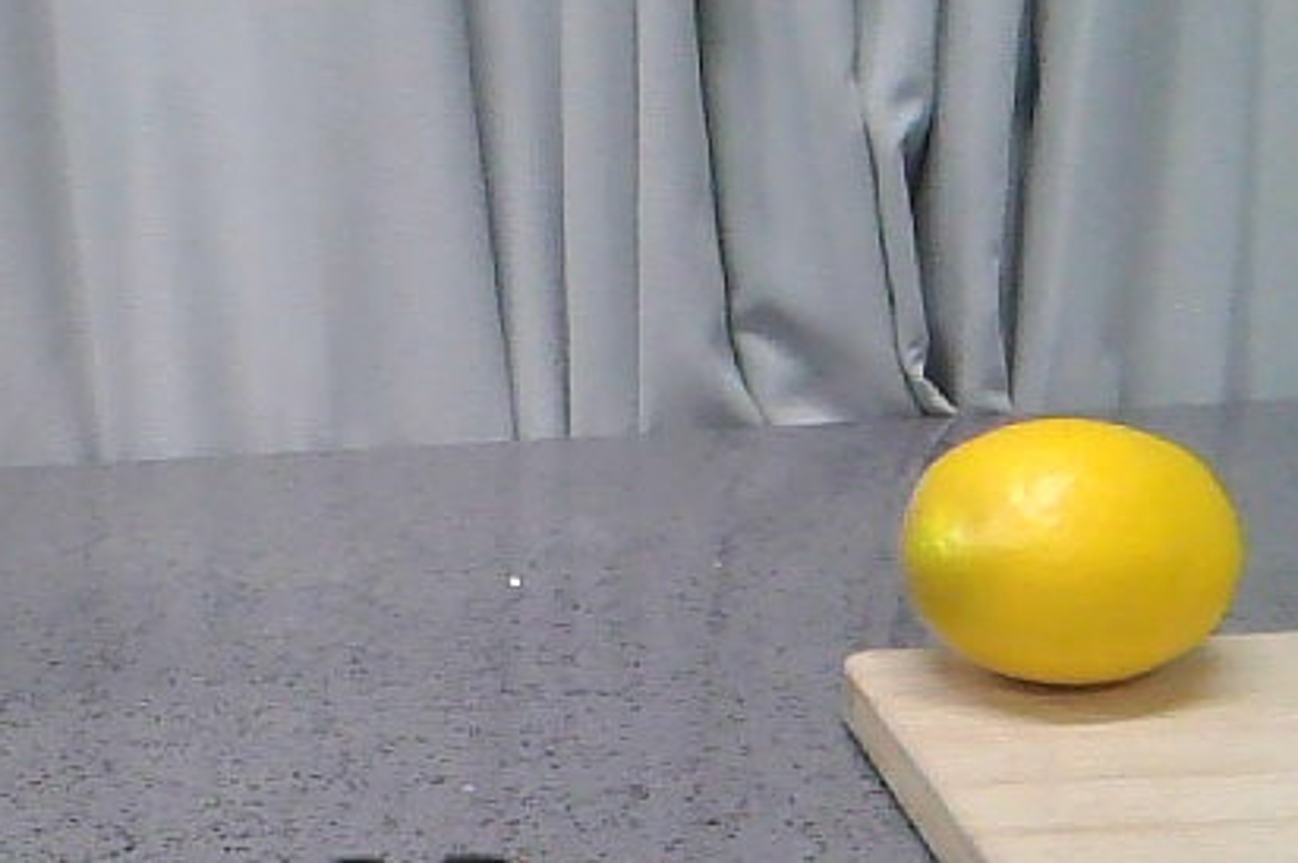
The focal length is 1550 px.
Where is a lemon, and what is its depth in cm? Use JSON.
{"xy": [1072, 546], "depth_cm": 34.8}
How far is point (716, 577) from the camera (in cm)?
53.3
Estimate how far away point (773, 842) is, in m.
0.356
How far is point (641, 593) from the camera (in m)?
0.520
